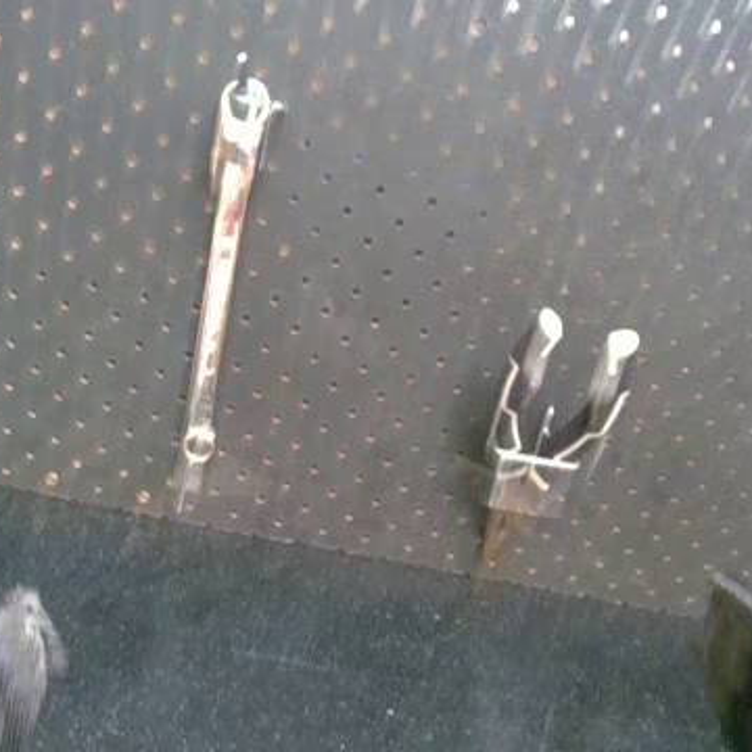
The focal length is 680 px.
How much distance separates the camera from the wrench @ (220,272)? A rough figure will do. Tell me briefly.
The camera is 34 cm from the wrench @ (220,272).
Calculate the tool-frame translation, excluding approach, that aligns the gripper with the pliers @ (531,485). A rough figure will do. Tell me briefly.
Shift 9 cm to the right and 16 cm down.
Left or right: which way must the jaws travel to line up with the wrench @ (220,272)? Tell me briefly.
From what I can see, left.
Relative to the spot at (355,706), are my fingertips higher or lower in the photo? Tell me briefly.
In the photo, the fingertips appear higher than the spot at (355,706).
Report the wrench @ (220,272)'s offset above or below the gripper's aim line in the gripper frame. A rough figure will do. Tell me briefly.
It's 3 cm down in the gripper's frame.
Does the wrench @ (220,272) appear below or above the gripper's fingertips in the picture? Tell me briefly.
The wrench @ (220,272) appears above the gripper's fingertips in the picture.
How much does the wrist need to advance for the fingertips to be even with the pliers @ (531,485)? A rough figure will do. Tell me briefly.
Around 26 cm to go.
